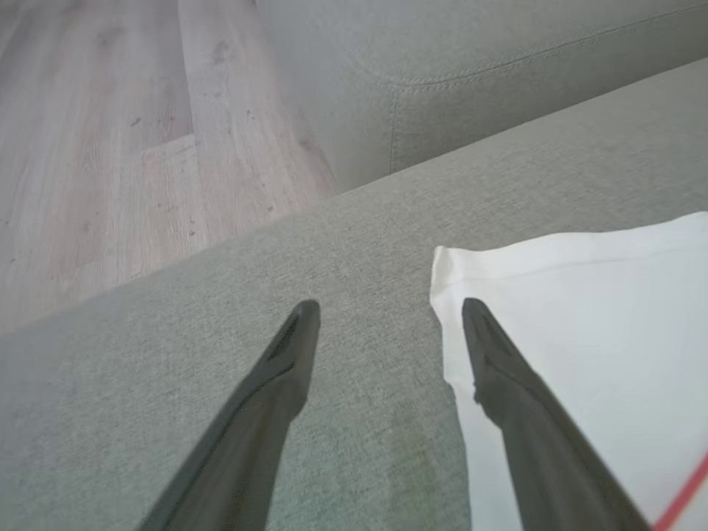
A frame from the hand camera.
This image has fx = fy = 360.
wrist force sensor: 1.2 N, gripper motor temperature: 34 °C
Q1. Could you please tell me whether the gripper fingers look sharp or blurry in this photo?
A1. The gripper fingers look blurry and out of focus.

Q2. How far is the surface at (604, 339) located from the spot seen at (618, 316), in centimetres?
A2. 1.2

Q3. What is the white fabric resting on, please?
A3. The white fabric is resting on a grey upholstered surface.

Q4. What's the distance to the spot seen at (618, 316) from the camera position, in centimetres?
A4. 12.9

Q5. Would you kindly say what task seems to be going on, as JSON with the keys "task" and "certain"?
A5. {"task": "handling a piece of white fabric", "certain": false}

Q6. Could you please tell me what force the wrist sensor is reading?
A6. The wrist force sensor is reading 1.2 N.

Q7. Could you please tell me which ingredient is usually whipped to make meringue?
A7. Egg whites, with sugar

